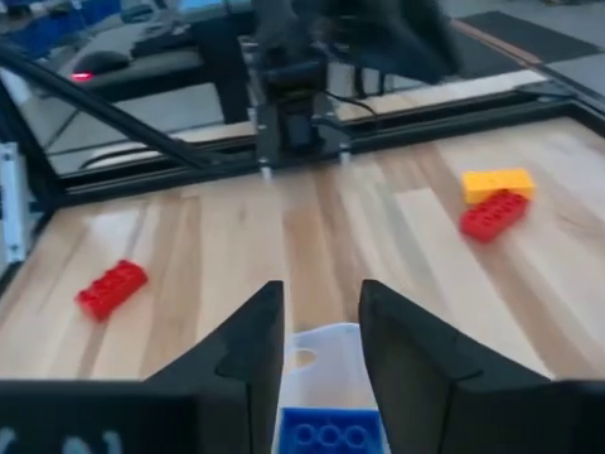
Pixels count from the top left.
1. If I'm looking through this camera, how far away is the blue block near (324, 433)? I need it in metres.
0.248 metres
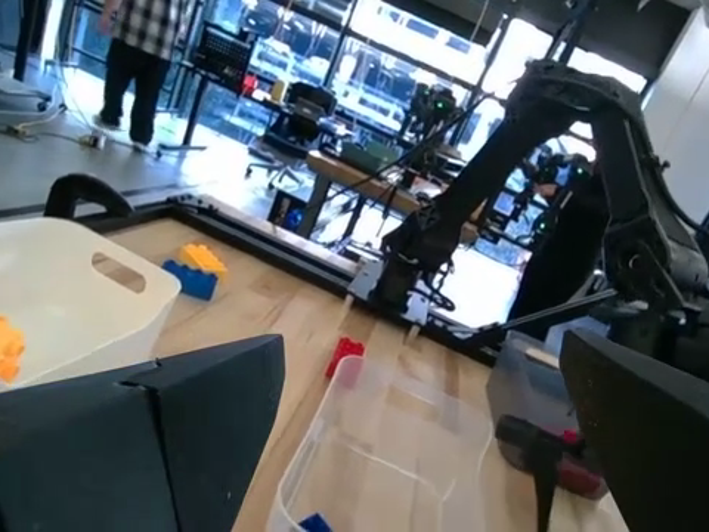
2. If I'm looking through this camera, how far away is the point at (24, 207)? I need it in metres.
2.443 metres
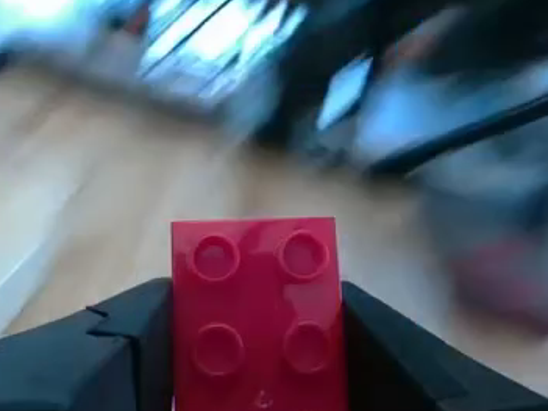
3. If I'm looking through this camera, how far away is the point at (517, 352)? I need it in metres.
0.477 metres
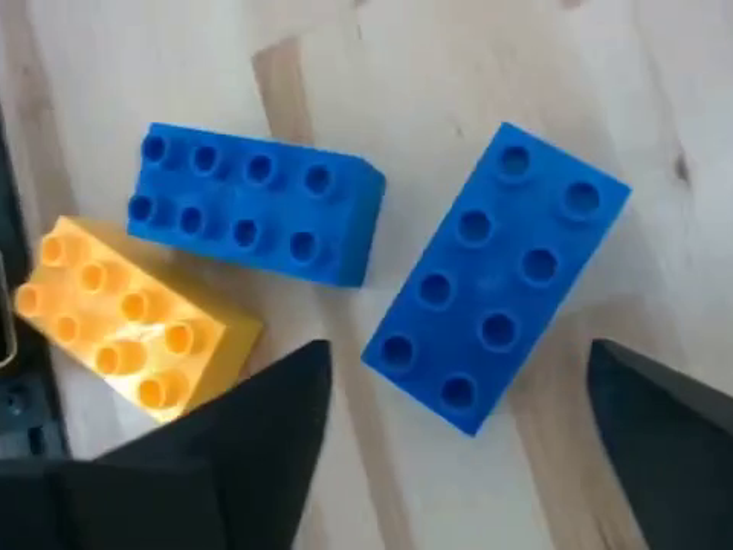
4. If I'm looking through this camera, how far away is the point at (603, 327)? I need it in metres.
0.114 metres
